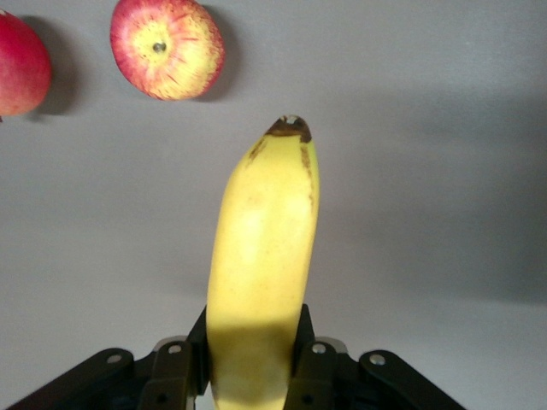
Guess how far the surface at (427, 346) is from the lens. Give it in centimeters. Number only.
35.6

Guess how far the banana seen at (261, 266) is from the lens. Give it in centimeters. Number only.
11.2

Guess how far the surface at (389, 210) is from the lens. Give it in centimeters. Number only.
30.6

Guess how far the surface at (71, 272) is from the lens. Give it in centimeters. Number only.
36.7

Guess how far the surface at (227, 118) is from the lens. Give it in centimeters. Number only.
29.0

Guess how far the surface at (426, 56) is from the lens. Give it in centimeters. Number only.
25.8

